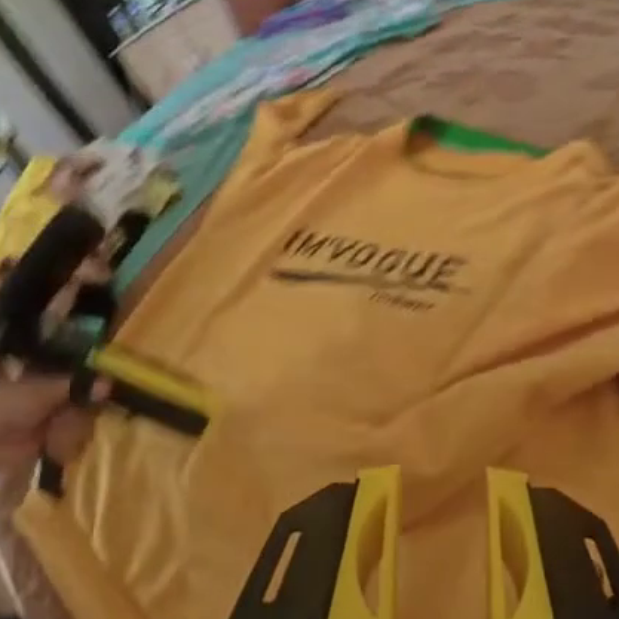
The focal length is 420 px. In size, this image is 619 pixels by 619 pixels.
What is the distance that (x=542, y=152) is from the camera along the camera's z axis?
0.439 metres

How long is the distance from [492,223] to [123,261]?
1.975ft

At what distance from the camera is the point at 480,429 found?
24.5 centimetres

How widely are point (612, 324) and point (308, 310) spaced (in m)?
0.272

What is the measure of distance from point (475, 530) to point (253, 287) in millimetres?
356

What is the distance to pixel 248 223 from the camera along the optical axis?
579 millimetres

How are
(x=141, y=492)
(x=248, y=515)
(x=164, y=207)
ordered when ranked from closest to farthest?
(x=248, y=515)
(x=141, y=492)
(x=164, y=207)

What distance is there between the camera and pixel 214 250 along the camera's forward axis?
57.5 centimetres

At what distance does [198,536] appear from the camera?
317 millimetres

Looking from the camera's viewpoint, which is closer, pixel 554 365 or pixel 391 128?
pixel 554 365

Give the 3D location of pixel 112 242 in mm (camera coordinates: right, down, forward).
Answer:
(-354, -139, 760)

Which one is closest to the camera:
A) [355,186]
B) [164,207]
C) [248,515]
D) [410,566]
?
[410,566]

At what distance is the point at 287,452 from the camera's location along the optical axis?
32.7 cm

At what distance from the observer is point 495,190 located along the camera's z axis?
1.415 feet

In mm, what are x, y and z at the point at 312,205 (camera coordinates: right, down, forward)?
(0, -125, 526)

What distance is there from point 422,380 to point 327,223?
0.257 metres

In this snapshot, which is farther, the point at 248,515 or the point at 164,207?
the point at 164,207

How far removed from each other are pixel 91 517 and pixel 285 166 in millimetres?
489

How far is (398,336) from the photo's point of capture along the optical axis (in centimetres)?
35.1

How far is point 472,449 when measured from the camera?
0.242m

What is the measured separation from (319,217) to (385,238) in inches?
4.09

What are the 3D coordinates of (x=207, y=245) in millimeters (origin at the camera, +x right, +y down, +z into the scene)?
(-138, -90, 591)

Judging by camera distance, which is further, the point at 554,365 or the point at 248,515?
the point at 248,515
